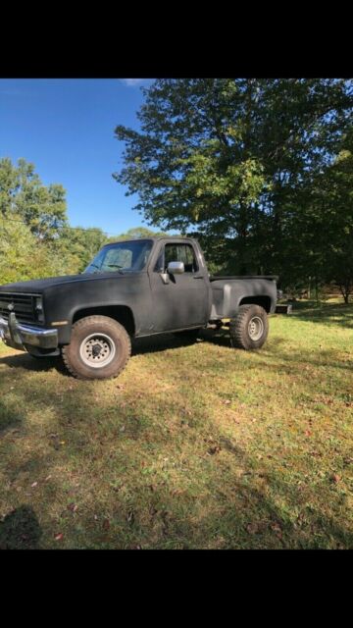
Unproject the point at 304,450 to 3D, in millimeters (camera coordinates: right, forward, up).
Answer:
(1058, 2826, -1130)

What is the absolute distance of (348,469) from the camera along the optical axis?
2562 millimetres

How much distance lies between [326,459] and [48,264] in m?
17.7

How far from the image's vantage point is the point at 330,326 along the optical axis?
855 centimetres

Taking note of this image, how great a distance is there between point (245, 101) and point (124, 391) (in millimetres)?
15767

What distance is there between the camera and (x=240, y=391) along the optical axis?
4.12 metres

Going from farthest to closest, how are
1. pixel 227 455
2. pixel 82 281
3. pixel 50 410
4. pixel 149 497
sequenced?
pixel 82 281, pixel 50 410, pixel 227 455, pixel 149 497

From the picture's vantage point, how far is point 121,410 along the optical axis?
3639mm

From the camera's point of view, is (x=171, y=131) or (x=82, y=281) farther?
(x=171, y=131)

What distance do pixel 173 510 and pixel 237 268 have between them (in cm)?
1527

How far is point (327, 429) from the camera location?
125 inches

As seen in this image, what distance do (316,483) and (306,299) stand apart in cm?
1951

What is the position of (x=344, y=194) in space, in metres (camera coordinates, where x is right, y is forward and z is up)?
(6.90, 14.03, 4.89)

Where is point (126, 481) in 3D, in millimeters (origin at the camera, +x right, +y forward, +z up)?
(-356, 2457, -1201)

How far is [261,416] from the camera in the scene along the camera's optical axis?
347cm

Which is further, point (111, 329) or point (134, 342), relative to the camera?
point (134, 342)

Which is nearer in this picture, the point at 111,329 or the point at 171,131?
the point at 111,329

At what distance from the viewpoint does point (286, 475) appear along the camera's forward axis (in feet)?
8.21

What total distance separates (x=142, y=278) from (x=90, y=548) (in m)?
3.55

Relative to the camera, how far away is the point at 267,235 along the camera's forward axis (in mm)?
16203

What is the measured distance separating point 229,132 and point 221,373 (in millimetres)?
12874

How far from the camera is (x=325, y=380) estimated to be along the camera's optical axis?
4.46 metres

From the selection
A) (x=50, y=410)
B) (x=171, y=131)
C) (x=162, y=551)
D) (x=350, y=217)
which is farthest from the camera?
(x=171, y=131)
